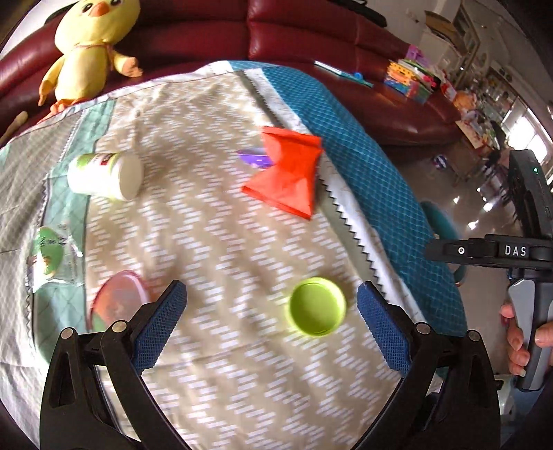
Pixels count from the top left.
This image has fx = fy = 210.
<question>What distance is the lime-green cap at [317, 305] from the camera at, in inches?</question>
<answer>7.3 in</answer>
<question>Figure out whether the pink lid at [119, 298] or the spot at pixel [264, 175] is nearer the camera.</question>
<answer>the pink lid at [119, 298]</answer>
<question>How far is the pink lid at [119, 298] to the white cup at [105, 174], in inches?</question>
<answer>4.7 in</answer>
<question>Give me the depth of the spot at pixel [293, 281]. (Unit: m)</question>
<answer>0.198 m</answer>
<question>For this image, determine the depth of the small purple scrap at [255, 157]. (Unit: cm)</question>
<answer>24.0 cm</answer>
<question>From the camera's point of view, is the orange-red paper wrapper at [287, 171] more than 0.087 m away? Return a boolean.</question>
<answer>true</answer>
